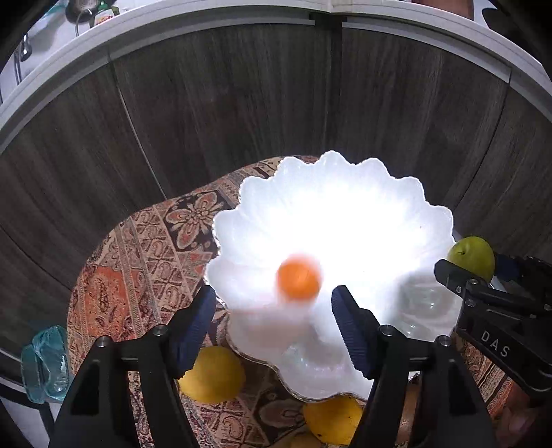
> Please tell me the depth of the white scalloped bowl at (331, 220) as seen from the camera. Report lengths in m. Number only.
0.28
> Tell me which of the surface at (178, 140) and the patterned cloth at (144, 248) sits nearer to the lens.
patterned cloth at (144, 248)
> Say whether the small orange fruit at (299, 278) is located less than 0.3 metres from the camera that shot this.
Yes.
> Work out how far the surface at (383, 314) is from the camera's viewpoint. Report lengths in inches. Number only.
8
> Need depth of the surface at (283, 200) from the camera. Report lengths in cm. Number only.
27
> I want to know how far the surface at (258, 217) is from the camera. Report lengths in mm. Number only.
253
